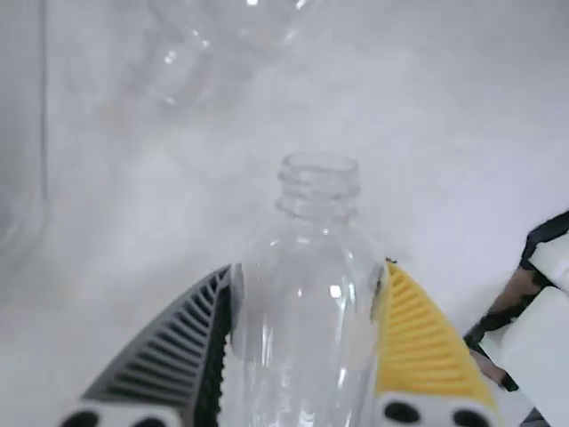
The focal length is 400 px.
Looking through the camera, the point at (301, 109) is about 13 centimeters away.
A straight line from the point at (183, 364) to the point at (301, 109) would be 8 centimeters long.
The distance from the camera to the point at (156, 108) is 12 centimeters.
Comparing the point at (453, 237) with the point at (190, 175), the nearer to the camera is the point at (190, 175).
Measured from the camera, the point at (119, 54) is 11 centimeters away.
In camera coordinates, the point at (183, 364) has a depth of 9 centimeters.
